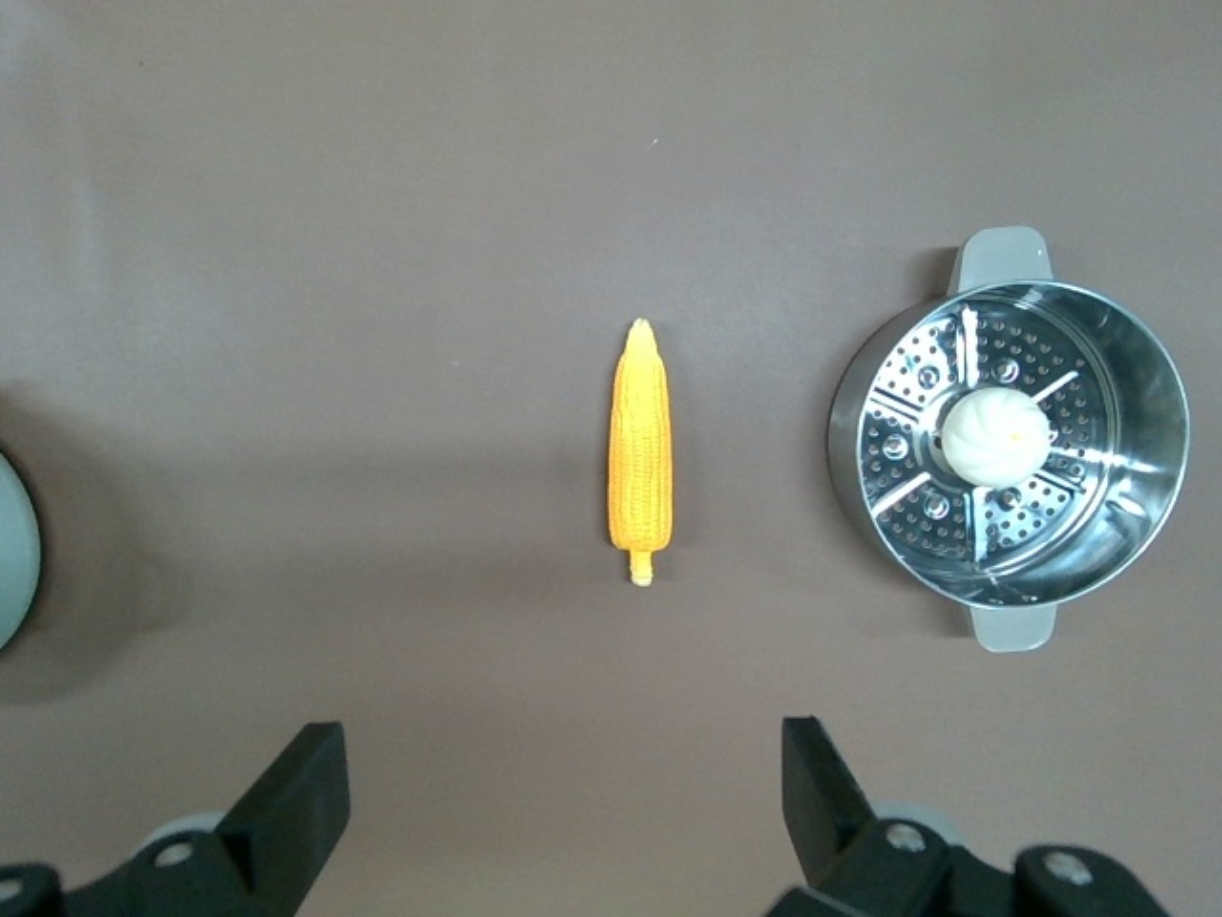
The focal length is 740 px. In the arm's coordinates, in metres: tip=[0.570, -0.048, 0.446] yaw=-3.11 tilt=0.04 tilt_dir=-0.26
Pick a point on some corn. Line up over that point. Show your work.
Corn: pixel (638, 457)
Spot straight below the gripper: (615, 484)
Gap right in the picture ≈ 0.019 m
Gap up in the picture ≈ 0.021 m
Picture right, in the arm's axes = (cos(yaw), sin(yaw)) = (cos(-3.11), sin(-3.11)) = (-1.000, -0.032)
Picture up, in the arm's axes = (-sin(yaw), cos(yaw)) = (0.032, -1.000)
Move = gap right · picture right + gap up · picture up = 0.019 · (-1.000, -0.032) + 0.021 · (0.032, -1.000) = (-0.018, -0.022) m
Target = tip + move = (0.570, -0.048) + (-0.018, -0.022) = (0.552, -0.070) m
Length of the move = √((-0.018)² + (-0.022)²) = 0.028 m
Already lined up (within 0.02 m)? 0.028 ≥ 0.02, so no
